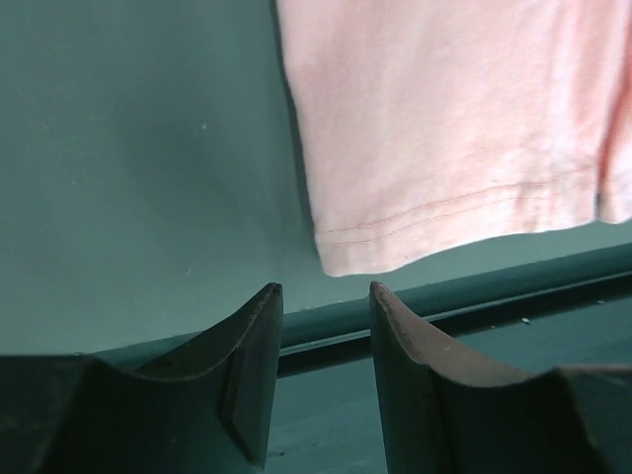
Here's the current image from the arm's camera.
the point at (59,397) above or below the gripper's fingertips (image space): Below.
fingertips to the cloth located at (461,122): 8.4 cm.
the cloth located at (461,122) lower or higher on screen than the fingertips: Higher.
